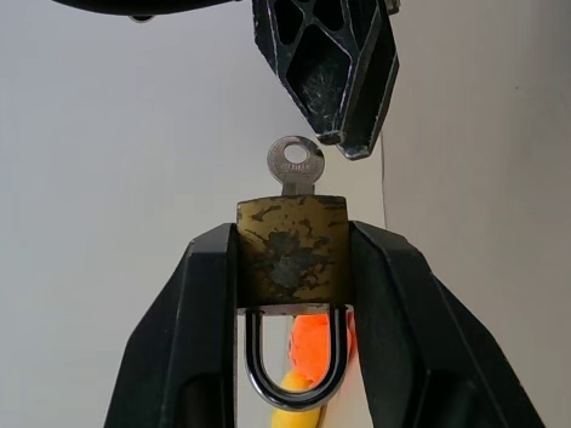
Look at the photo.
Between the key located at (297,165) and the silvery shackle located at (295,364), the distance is 37.3 centimeters.
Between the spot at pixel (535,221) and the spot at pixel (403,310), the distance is 16.6 centimeters.
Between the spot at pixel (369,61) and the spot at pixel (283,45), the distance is 1.7 centimeters.
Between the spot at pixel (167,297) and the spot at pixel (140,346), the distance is 1.1 centimeters.
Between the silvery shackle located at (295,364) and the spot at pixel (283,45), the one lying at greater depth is the silvery shackle located at (295,364).
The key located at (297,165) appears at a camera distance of 10.0 centimeters.
